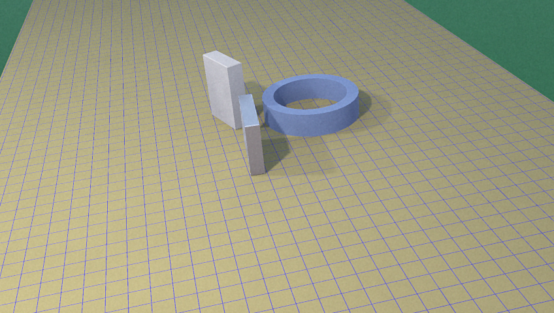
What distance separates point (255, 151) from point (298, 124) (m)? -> About 0.078 m.
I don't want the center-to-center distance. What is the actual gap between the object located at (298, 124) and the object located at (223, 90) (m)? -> About 0.017 m.
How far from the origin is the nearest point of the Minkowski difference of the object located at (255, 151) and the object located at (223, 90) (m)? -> About 0.028 m.
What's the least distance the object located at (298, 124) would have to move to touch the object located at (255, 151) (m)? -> About 0.024 m.
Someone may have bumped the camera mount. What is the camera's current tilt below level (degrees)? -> About 30°.
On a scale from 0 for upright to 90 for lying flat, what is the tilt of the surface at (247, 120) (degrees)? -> About 89°.
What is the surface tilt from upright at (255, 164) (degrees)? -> About 0°.
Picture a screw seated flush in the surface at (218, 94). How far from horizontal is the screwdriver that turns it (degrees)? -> About 0°.
